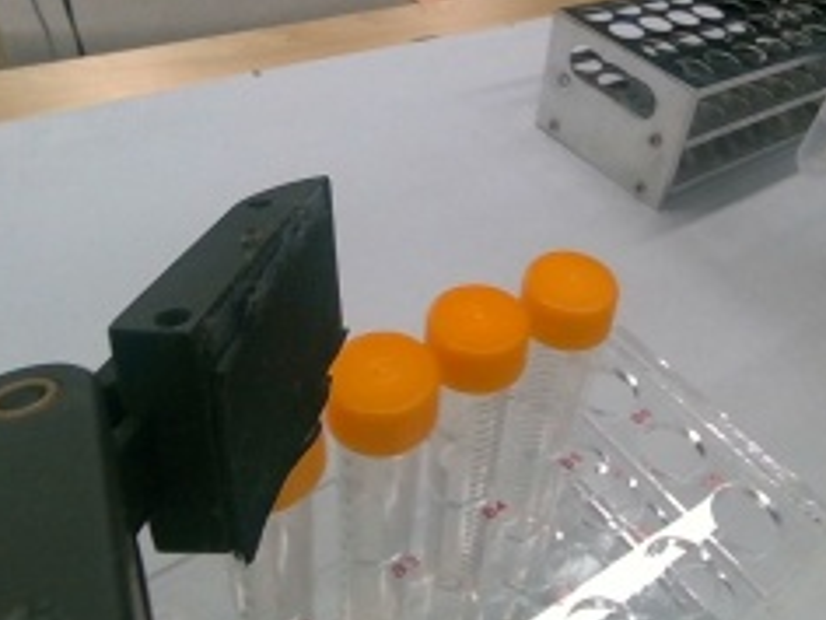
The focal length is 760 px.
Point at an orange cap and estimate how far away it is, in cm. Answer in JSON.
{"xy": [386, 376], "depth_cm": 13.5}
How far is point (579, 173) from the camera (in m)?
0.427
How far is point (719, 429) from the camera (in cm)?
20.0
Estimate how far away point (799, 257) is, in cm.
38.8
